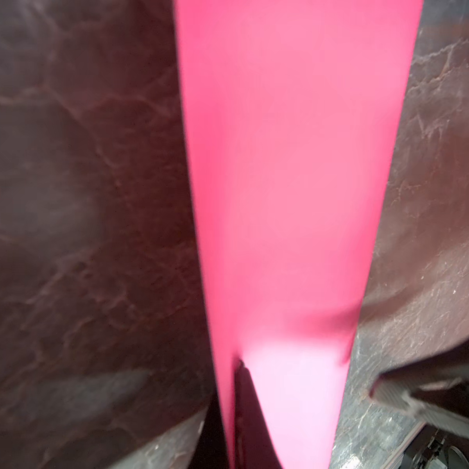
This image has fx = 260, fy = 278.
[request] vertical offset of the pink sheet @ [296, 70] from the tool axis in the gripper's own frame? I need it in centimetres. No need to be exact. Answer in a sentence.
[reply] In gripper coordinates, the vertical correction needed to align with the pink sheet @ [296, 70] is 9 centimeters up.
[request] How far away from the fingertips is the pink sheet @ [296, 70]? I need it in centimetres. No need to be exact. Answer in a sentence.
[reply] From the fingertips, the distance to the pink sheet @ [296, 70] comes to 10 centimeters.
